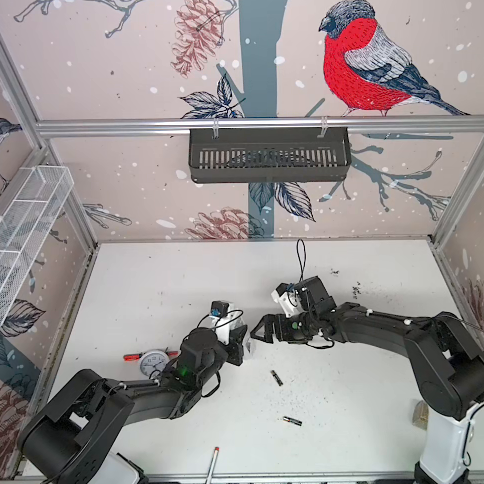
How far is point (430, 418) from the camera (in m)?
0.588
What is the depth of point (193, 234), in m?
1.289
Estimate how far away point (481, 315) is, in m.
1.056
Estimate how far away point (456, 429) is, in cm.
54.9
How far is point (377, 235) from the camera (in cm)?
128.5
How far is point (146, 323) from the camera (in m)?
1.067
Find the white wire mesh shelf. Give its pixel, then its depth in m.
(22, 230), 0.844 m
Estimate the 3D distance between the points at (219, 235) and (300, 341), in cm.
55.3
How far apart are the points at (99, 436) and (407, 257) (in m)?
1.067
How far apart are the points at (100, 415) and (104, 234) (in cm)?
93.8
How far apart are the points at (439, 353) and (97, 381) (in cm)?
48.8
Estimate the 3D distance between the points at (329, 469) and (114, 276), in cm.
82.0
